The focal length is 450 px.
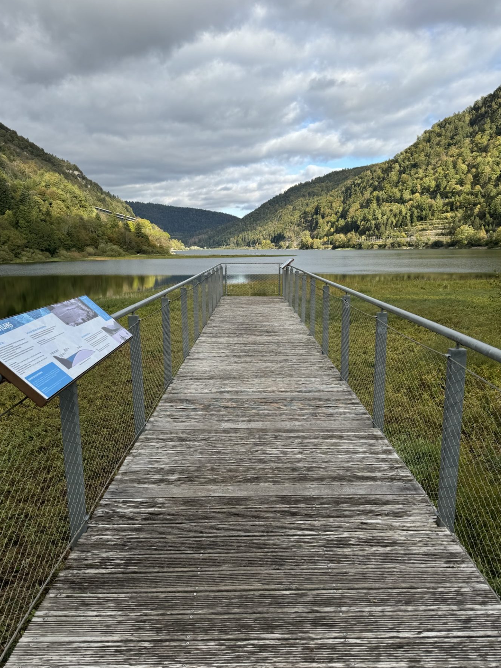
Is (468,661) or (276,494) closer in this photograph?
(468,661)

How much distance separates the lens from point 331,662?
1451mm

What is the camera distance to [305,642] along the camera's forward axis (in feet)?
5.04

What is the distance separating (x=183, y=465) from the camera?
2.96 meters

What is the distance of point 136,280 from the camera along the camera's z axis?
36528mm

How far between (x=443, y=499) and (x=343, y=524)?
516mm

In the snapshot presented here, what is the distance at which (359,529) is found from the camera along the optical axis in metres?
2.23

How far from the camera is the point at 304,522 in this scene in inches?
90.4

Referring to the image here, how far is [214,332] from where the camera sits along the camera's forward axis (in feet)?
25.9

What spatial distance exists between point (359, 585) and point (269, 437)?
5.36ft

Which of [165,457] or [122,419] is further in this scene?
[122,419]

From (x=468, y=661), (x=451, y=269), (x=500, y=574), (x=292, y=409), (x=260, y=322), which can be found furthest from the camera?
(x=451, y=269)

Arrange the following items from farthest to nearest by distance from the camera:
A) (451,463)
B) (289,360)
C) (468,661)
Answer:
(289,360) > (451,463) > (468,661)

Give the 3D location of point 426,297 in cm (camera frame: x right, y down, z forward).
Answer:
(706, -147, 1824)

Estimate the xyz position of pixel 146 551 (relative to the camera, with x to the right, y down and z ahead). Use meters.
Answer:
(-0.48, 1.01, 2.08)

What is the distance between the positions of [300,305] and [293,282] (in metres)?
0.74

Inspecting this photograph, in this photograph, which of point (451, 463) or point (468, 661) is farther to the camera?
point (451, 463)

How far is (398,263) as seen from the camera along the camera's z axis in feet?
163

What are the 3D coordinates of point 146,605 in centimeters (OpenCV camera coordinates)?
(-40, 105, 173)

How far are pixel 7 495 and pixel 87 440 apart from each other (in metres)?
1.05

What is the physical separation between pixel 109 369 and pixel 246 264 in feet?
18.6

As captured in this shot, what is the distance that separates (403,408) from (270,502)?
446cm

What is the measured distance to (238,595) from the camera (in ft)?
5.83
